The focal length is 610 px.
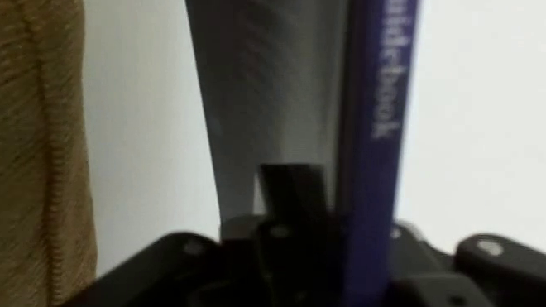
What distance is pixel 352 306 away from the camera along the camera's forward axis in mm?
110

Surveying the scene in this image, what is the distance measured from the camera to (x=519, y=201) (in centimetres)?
42.1

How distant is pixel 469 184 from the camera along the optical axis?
1.348 ft

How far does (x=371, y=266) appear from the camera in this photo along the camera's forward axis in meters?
0.108

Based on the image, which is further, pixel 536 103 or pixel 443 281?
pixel 536 103

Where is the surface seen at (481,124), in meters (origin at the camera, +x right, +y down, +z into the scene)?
(0.124, -0.018, 0.389)

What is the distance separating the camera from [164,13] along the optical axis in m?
0.321

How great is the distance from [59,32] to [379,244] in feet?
0.514

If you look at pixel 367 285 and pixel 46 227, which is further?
pixel 46 227

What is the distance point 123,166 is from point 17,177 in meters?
0.157

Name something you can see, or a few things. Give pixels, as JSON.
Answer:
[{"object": "book", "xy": [387, 88]}]

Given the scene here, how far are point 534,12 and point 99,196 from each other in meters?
0.271

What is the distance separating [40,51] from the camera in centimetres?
20.5

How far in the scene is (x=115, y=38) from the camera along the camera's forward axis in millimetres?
326

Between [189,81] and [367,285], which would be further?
[189,81]

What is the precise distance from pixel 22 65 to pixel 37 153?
34 mm

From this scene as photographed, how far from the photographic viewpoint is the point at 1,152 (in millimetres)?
192

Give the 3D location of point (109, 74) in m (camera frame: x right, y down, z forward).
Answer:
(-0.093, -0.045, 0.336)
